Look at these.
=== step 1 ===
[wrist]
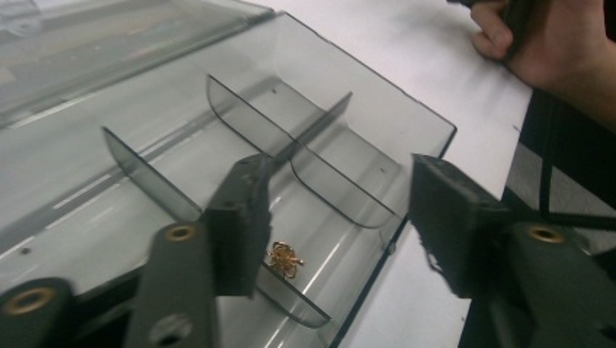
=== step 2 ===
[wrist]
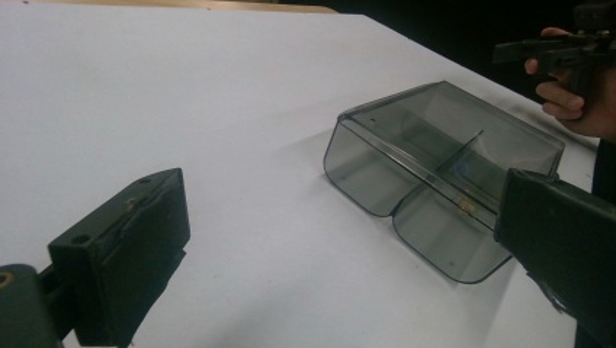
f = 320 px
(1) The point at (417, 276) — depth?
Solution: 18.3 cm
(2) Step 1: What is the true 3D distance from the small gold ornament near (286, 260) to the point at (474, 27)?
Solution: 40.5 cm
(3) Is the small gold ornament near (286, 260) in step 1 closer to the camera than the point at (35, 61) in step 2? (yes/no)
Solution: yes
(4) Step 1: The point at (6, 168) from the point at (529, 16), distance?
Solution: 41.8 cm
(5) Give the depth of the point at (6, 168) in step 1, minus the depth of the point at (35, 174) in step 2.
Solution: -2.5 cm
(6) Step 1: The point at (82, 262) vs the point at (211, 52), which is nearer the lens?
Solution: the point at (82, 262)
